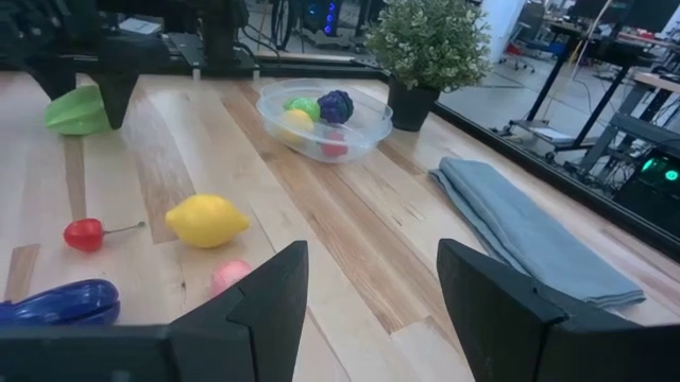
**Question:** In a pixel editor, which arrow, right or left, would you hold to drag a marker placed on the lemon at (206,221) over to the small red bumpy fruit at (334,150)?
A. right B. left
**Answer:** A.

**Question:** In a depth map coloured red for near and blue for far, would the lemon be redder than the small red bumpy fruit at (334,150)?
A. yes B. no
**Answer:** A.

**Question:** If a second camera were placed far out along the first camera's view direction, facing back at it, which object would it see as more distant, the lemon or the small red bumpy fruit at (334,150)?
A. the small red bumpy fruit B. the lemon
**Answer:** B.

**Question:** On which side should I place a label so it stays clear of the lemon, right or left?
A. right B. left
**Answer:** A.

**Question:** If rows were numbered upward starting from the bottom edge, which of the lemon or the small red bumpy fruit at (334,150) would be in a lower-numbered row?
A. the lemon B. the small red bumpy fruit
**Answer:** A.

